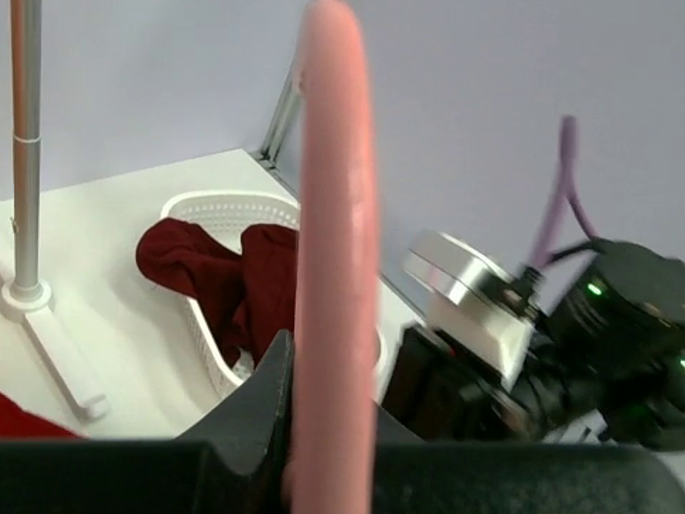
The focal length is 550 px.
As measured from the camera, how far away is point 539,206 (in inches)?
33.12

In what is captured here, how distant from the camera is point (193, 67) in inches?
33.53

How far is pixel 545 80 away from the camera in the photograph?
0.783 meters

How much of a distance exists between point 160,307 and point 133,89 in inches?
12.77

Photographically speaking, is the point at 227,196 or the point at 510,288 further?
the point at 227,196

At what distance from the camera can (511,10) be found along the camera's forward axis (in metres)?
0.784

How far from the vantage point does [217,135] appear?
100.6 centimetres

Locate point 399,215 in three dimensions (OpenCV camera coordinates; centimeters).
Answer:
(10.1, -7.3, 100.3)

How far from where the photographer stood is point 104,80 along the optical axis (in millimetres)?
747

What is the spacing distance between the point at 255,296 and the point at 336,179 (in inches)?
24.43

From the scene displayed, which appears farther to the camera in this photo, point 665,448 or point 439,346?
point 665,448

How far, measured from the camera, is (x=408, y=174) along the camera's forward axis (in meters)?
0.967

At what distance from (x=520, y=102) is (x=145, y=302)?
1.965 feet

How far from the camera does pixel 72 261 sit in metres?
0.728

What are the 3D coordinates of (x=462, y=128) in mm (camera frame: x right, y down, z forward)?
(186, -201, 881)

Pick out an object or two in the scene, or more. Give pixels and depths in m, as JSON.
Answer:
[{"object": "thick pink bar", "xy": [330, 215], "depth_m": 0.057}]

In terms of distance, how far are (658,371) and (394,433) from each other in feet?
1.011

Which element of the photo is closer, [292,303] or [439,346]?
[439,346]
